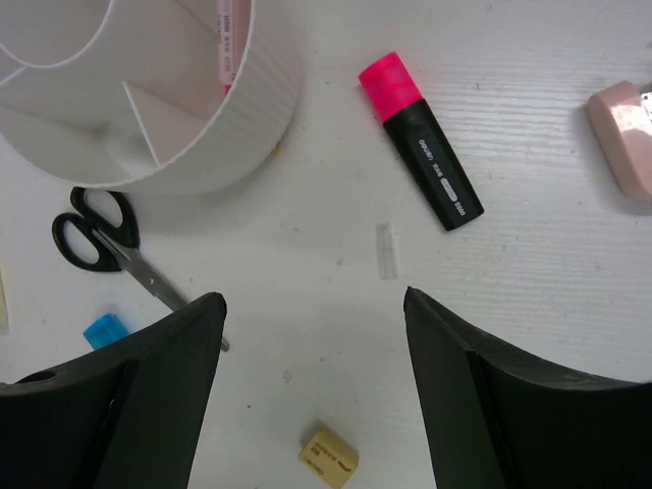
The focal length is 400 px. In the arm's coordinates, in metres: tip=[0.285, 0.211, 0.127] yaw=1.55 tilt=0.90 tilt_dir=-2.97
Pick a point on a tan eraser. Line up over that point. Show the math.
Tan eraser: pixel (621, 122)
Spot straight below the gripper: (358, 278)
Offset right in the picture: about 0.135 m
Offset up in the picture: about 0.079 m
Picture right, in the arm's axes = (cos(yaw), sin(yaw)) = (cos(1.55), sin(1.55)) = (0.021, 1.000)
Picture up, in the arm's axes = (-sin(yaw), cos(yaw)) = (-1.000, 0.021)
Move = offset right * picture right + offset up * picture up = 0.135 * (0.021, 1.000) + 0.079 * (-1.000, 0.021) = (-0.076, 0.137) m
Target = tip + move = (0.285, 0.211) + (-0.076, 0.137) = (0.209, 0.348) m
Length of the move = sqrt((-0.076)^2 + 0.137^2) = 0.157 m
Lined up already (within 0.02 m)? 0.157 >= 0.02, so no
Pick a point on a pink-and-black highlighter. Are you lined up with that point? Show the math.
Pink-and-black highlighter: pixel (405, 116)
Spot straight below the gripper: (358, 278)
Offset right in the picture: about 0.031 m
Offset up in the picture: about 0.092 m
Picture right, in the arm's axes = (cos(yaw), sin(yaw)) = (cos(1.55), sin(1.55)) = (0.021, 1.000)
Picture up, in the arm's axes = (-sin(yaw), cos(yaw)) = (-1.000, 0.021)
Move = offset right * picture right + offset up * picture up = 0.031 * (0.021, 1.000) + 0.092 * (-1.000, 0.021) = (-0.091, 0.033) m
Target = tip + move = (0.285, 0.211) + (-0.091, 0.033) = (0.194, 0.244) m
Length of the move = sqrt((-0.091)^2 + 0.033^2) = 0.097 m
Lined up (within 0.02 m)? 0.097 >= 0.02, so no
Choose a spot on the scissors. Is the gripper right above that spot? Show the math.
Scissors: pixel (116, 245)
Spot straight below the gripper: (358, 278)
Offset right in the picture: about -0.171 m
Offset up in the picture: about 0.022 m
Picture right, in the arm's axes = (cos(yaw), sin(yaw)) = (cos(1.55), sin(1.55)) = (0.021, 1.000)
Picture up, in the arm's axes = (-sin(yaw), cos(yaw)) = (-1.000, 0.021)
Move = offset right * picture right + offset up * picture up = -0.171 * (0.021, 1.000) + 0.022 * (-1.000, 0.021) = (-0.026, -0.171) m
Target = tip + move = (0.285, 0.211) + (-0.026, -0.171) = (0.259, 0.040) m
Length of the move = sqrt((-0.026)^2 + (-0.171)^2) = 0.173 m
Lined up (within 0.02 m)? 0.173 >= 0.02, so no
